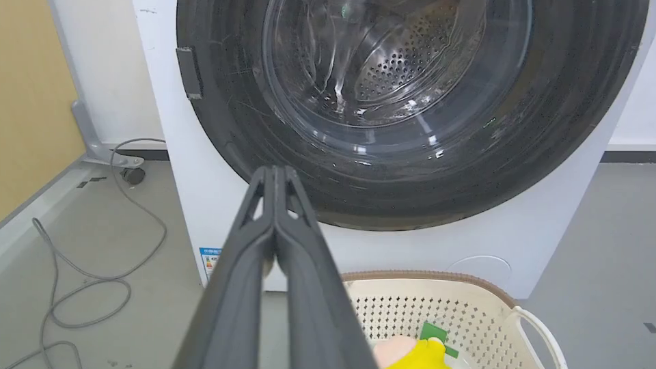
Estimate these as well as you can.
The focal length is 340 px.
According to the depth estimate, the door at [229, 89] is 39cm from the camera.
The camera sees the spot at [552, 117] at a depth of 41cm.
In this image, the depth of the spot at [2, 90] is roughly 67cm.
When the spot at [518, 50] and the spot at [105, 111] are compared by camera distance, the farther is the spot at [105, 111].
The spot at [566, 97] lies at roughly 40cm from the camera.
